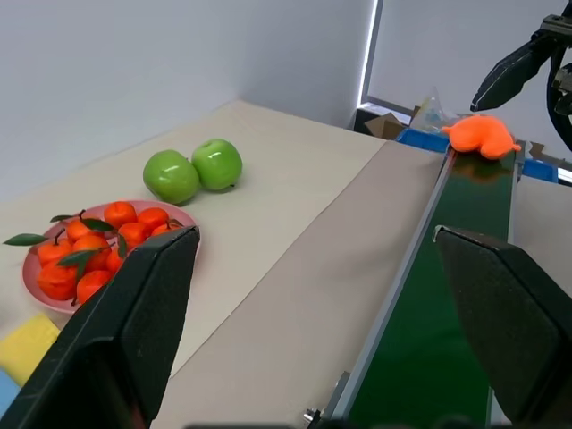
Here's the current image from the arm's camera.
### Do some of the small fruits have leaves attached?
Yes, a few of them still have green leaves.

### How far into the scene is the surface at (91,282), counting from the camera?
13.4in.

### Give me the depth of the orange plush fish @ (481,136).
20.5in.

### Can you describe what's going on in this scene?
A pale tabletop holds a plate of small orange fruits, two green apples and some yellow and blue items at the left edge. To the right is a long green strip that looks like a conveyor belt, with a soft-looking orange object at its far end. Dark gripper fingers frame the view in front, and another dark robotic-looking part reaches in from the upper right.

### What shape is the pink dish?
The pink dish looks round.

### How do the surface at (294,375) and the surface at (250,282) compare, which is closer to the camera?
The surface at (294,375).

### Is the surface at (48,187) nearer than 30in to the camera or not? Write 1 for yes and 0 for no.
1

